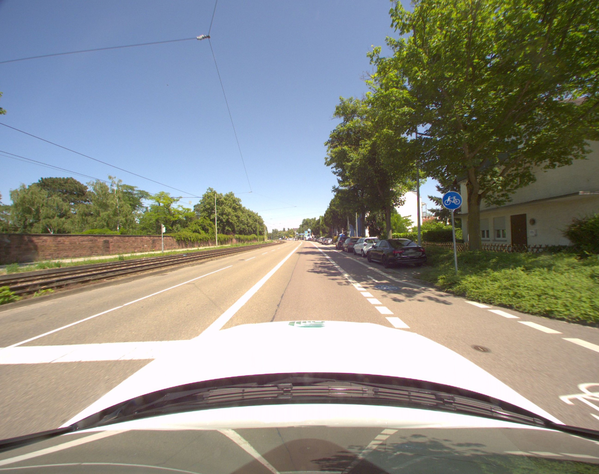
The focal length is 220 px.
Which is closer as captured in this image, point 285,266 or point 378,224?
point 285,266

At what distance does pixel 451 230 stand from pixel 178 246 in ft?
120

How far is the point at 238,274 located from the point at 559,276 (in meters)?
10.0

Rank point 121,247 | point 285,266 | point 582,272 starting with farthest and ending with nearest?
point 121,247 > point 285,266 > point 582,272

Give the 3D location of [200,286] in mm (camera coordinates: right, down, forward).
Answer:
(-3489, 1695, 7608)

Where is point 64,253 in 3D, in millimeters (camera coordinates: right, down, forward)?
(-19924, 1434, 18652)

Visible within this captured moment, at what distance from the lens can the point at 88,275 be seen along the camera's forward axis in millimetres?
11756

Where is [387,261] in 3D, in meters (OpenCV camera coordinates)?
(4.22, 1.27, 11.32)

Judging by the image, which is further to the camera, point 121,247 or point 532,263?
point 121,247

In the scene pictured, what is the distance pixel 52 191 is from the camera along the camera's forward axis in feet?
162

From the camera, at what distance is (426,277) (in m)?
8.06

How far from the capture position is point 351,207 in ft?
91.3

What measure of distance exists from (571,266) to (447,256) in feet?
15.9

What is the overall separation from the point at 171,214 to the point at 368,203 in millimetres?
58688

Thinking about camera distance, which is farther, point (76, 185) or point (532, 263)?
point (76, 185)

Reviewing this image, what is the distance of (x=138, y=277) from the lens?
10.1 meters

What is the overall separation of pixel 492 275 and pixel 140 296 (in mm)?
9937

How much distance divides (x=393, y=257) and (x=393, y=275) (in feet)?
5.37

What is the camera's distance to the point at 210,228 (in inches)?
1878

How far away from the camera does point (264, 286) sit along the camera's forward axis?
23.3ft

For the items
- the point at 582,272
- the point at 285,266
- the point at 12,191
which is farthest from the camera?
the point at 12,191

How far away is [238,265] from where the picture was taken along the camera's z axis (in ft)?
44.5

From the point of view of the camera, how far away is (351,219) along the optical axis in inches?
1831
